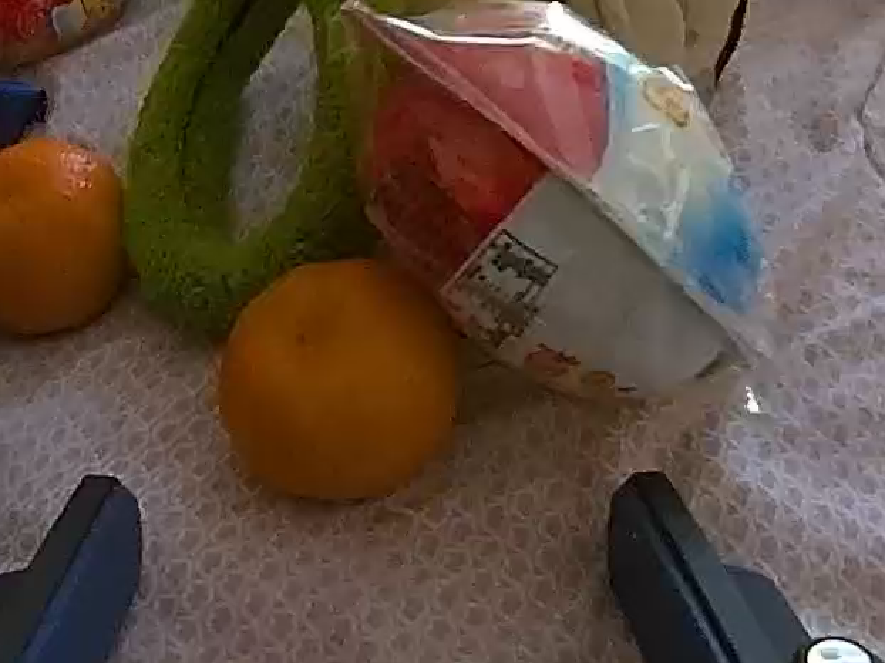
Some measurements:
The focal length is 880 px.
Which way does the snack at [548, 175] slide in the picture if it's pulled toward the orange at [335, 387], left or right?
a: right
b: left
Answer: b
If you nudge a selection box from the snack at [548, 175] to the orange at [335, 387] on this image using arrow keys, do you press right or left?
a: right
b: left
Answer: b
